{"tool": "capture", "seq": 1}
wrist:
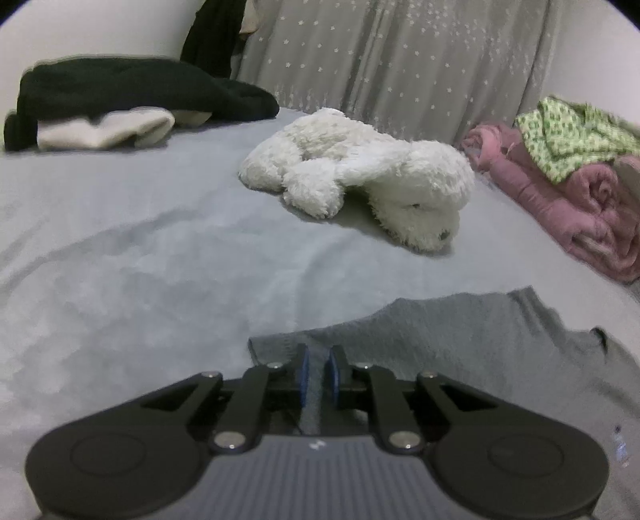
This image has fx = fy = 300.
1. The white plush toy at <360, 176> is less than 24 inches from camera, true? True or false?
true
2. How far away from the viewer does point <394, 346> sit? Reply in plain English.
The camera is separated from point <394, 346> by 6.6 inches.
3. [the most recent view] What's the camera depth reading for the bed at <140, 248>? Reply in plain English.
The range from the camera to the bed at <140, 248> is 7.4 inches.
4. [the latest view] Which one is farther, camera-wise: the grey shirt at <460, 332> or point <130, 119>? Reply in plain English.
Comparing how far the grey shirt at <460, 332> and point <130, 119> are from the camera, the farther is point <130, 119>.
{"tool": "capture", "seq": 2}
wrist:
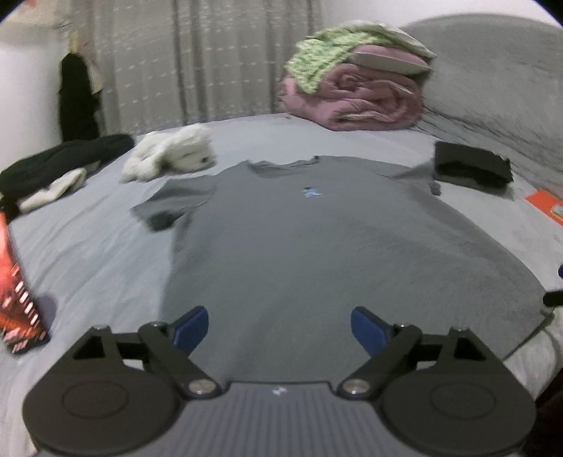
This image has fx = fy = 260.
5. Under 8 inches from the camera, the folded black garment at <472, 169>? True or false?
false
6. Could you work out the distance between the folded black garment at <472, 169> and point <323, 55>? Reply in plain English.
The Euclidean distance from the folded black garment at <472, 169> to point <323, 55> measures 35.5 inches.
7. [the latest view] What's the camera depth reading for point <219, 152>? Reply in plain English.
The photo places point <219, 152> at a depth of 29.7 inches.
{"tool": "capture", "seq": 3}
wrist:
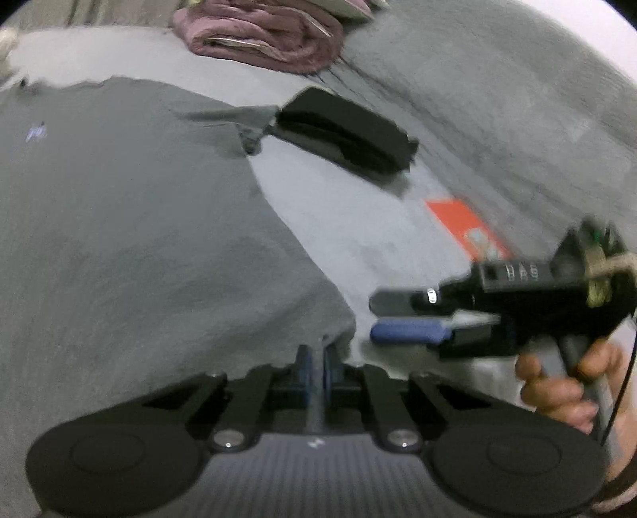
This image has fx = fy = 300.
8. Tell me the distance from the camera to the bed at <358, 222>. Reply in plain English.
The bed at <358, 222> has a depth from the camera of 13.0 inches.
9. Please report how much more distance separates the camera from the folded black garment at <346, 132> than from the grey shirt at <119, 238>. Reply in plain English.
From the viewpoint, the folded black garment at <346, 132> is farther than the grey shirt at <119, 238> by approximately 8.7 inches.
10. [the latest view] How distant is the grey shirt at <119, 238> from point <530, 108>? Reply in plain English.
The real-world distance between point <530, 108> and the grey shirt at <119, 238> is approximately 31.4 inches.
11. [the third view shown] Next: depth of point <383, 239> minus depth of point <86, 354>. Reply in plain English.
The depth of point <383, 239> exceeds that of point <86, 354> by 8.6 inches.
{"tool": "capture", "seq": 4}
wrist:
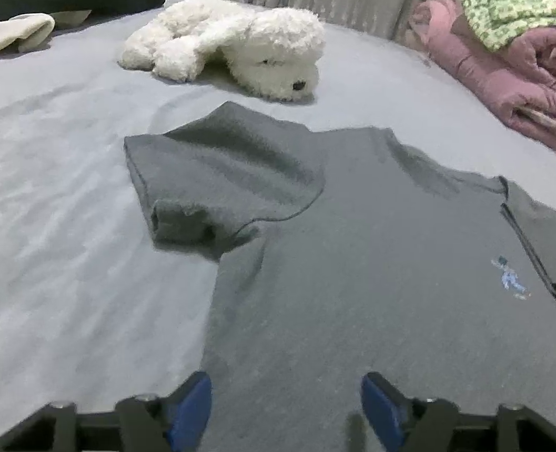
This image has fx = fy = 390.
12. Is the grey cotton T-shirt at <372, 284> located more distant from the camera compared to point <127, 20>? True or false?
false
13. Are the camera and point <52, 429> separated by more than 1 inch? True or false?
true
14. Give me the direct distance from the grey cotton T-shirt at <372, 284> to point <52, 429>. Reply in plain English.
As the crow flies, the grey cotton T-shirt at <372, 284> to point <52, 429> is 7.6 inches.
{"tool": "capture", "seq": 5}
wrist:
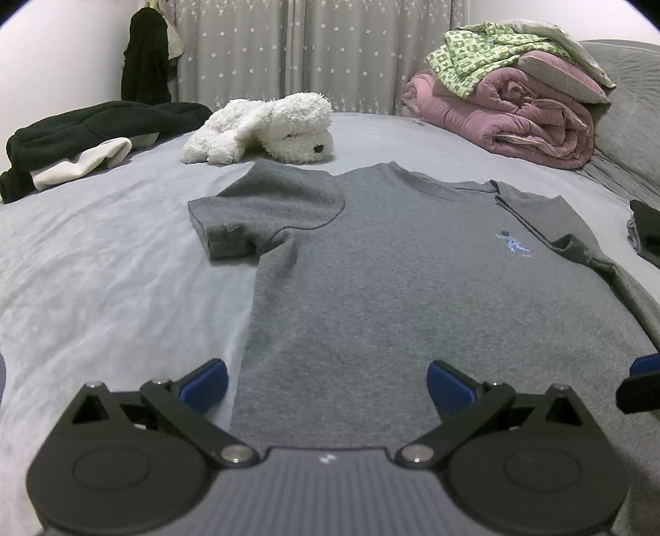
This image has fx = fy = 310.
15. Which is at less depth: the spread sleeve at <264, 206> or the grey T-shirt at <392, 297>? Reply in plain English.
For the spread sleeve at <264, 206> versus the grey T-shirt at <392, 297>, closer to the camera is the grey T-shirt.
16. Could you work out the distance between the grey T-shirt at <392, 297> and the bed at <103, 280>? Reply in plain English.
The distance of the grey T-shirt at <392, 297> from the bed at <103, 280> is about 8.1 inches.
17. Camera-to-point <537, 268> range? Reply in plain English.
The photo places point <537, 268> at a depth of 8.8 inches.
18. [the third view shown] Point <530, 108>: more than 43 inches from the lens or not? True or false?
false
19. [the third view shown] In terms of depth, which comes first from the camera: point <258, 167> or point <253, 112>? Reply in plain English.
Of point <253, 112> and point <258, 167>, the one nearer the lens is point <258, 167>.
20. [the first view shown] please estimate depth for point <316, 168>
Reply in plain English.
Point <316, 168> lies at roughly 11.6 inches from the camera.
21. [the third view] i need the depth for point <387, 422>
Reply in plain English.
The scene depth at point <387, 422> is 2.5 inches.
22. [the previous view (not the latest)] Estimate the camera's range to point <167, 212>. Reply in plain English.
The camera sees point <167, 212> at a depth of 8.2 inches.
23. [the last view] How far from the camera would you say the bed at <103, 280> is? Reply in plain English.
Along the camera's viewing axis, the bed at <103, 280> is 7.4 inches out.
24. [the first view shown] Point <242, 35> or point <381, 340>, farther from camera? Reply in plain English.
Of point <242, 35> and point <381, 340>, the camera is farther from point <242, 35>.
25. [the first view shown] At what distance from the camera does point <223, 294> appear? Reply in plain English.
Point <223, 294> lies at roughly 7.0 inches from the camera.
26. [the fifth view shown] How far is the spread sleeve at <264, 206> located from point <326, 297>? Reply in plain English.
From the spread sleeve at <264, 206> to point <326, 297> it is 5.7 inches.
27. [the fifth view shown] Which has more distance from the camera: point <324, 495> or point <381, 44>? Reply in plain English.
Looking at point <381, 44> and point <324, 495>, the one further back is point <381, 44>.
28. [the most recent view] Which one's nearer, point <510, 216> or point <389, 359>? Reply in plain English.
Out of point <510, 216> and point <389, 359>, closest to the camera is point <389, 359>.
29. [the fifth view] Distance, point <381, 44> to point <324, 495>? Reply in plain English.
Point <381, 44> and point <324, 495> sit about 98.4 inches from each other.
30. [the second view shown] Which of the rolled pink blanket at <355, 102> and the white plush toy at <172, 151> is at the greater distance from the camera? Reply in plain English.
Of the rolled pink blanket at <355, 102> and the white plush toy at <172, 151>, the more remote from the camera is the rolled pink blanket.
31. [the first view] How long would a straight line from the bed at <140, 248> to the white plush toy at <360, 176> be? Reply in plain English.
The real-world distance between the bed at <140, 248> and the white plush toy at <360, 176> is approximately 8.1 inches.
